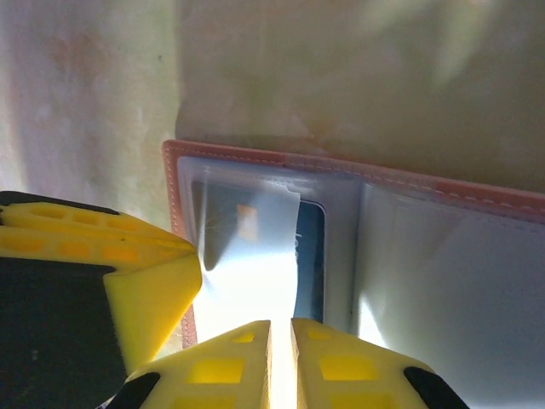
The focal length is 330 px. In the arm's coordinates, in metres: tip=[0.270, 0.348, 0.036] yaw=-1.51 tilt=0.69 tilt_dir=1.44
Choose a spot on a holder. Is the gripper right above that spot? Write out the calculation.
Holder: pixel (426, 182)
Where the gripper would land: (311, 308)
Gap right in the picture ≈ 0.028 m
Gap up in the picture ≈ 0.043 m
Picture right, in the arm's axes = (cos(yaw), sin(yaw)) = (cos(-1.51), sin(-1.51)) = (0.061, -0.998)
Picture up, in the arm's axes = (-sin(yaw), cos(yaw)) = (0.998, 0.061)
Move = gap right × picture right + gap up × picture up = 0.028 × (0.061, -0.998) + 0.043 × (0.998, 0.061) = (0.045, -0.025) m
Goal = tip + move = (0.270, 0.348) + (0.045, -0.025) = (0.315, 0.323) m
Distance to move = √(0.045² + (-0.025)²) = 0.051 m
Lined up (within 0.02 m)? 0.051 ≥ 0.02, so no
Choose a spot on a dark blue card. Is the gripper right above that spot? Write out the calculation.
Dark blue card: pixel (312, 256)
Where the gripper would land: (311, 308)
Gap right in the picture ≈ 0.000 m
Gap up in the picture ≈ 0.018 m
Picture right, in the arm's axes = (cos(yaw), sin(yaw)) = (cos(-1.51), sin(-1.51)) = (0.061, -0.998)
Picture up, in the arm's axes = (-sin(yaw), cos(yaw)) = (0.998, 0.061)
Move = gap right × picture right + gap up × picture up = 0.000 × (0.061, -0.998) + 0.018 × (0.998, 0.061) = (0.018, 0.001) m
Goal = tip + move = (0.270, 0.348) + (0.018, 0.001) = (0.288, 0.349) m
Distance to move = √(0.018² + 0.001²) = 0.018 m
Lined up (within 0.02 m)? 0.018 < 0.02, so yes
